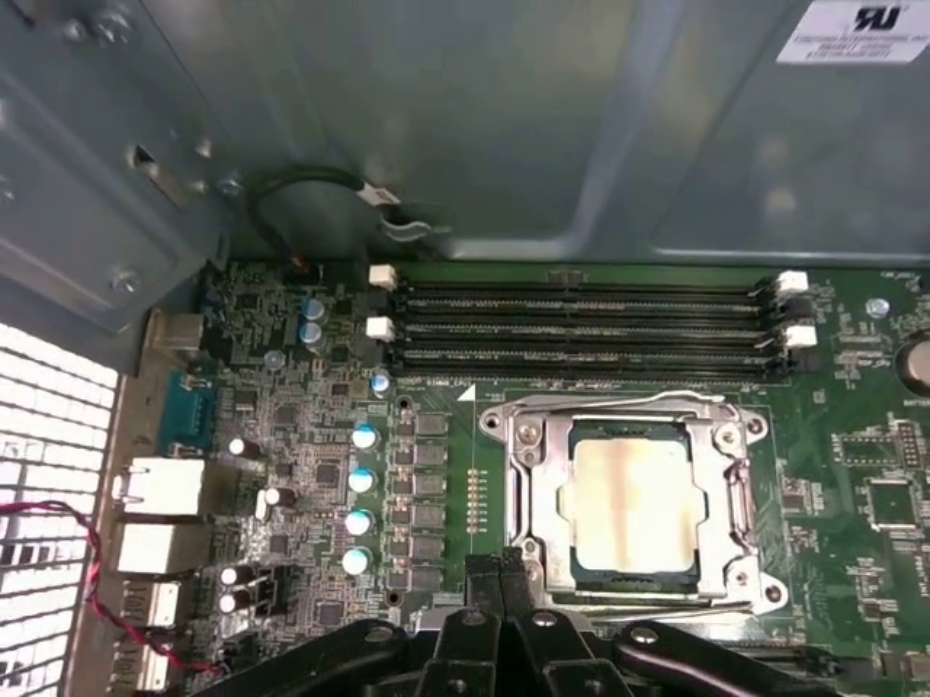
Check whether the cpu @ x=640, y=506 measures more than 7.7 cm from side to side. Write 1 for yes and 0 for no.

0

